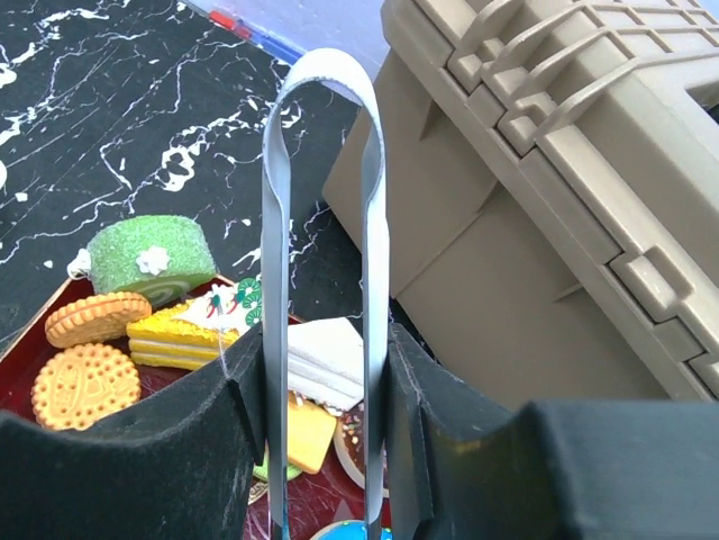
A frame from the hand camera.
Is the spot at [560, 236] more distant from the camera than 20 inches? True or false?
False
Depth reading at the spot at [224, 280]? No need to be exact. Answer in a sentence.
The depth is 12 inches.
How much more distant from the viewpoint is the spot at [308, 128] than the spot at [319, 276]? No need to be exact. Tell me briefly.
About 3 inches further away.
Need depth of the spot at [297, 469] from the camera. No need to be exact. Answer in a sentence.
It's 3 inches away.
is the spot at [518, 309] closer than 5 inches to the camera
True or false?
False
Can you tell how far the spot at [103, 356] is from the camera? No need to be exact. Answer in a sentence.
I'd estimate 10 inches.
